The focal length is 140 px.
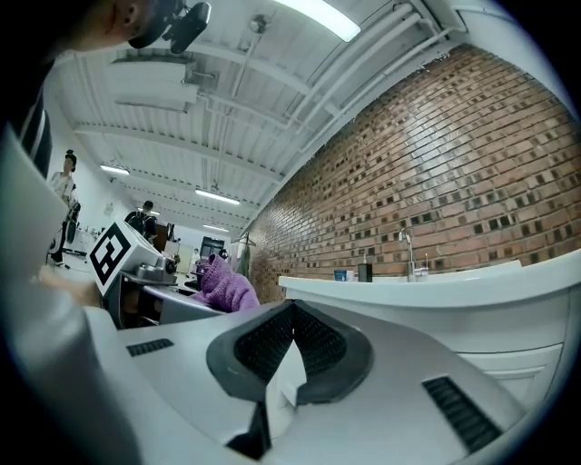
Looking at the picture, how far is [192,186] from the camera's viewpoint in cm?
343.1

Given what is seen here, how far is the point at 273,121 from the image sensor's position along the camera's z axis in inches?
59.38

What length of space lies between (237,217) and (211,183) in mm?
1833

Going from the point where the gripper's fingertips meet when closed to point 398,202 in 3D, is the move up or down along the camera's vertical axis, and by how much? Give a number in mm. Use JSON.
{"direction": "up", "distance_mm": 239}

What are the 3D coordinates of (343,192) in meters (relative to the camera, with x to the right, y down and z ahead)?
(0.450, -0.369, 1.154)

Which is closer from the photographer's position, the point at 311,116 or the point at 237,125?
the point at 311,116

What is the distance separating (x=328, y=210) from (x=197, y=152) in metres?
2.683

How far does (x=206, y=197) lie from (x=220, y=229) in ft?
4.949

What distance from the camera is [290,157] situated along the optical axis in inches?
96.67

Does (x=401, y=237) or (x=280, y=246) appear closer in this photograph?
(x=401, y=237)

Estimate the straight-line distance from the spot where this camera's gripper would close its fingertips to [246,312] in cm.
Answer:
3.4

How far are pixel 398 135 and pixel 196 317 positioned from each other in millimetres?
1340

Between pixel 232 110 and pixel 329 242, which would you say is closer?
pixel 329 242

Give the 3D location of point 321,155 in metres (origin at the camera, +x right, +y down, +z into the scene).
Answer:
(0.372, -1.004, 1.617)

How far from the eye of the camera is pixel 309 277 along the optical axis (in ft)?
4.247

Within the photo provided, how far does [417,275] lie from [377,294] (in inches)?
17.88

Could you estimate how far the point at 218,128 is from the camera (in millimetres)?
1825

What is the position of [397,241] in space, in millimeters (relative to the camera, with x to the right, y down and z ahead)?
(594, 44, 675)

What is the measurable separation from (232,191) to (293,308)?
4.204 m

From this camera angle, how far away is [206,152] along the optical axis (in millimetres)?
2195

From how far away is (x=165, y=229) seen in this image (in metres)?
4.785

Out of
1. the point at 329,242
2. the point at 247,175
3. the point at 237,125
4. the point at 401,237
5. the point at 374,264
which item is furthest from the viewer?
the point at 247,175

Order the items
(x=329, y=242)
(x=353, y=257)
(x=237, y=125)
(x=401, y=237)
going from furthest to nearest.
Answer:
(x=237, y=125) > (x=329, y=242) > (x=353, y=257) > (x=401, y=237)

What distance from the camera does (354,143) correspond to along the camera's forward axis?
44.90 inches

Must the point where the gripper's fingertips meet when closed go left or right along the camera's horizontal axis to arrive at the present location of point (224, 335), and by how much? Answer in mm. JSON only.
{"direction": "left", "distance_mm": 27}

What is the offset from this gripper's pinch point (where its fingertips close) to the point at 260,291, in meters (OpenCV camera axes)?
(-0.600, 1.027, 2.282)

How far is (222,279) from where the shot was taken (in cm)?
12.0
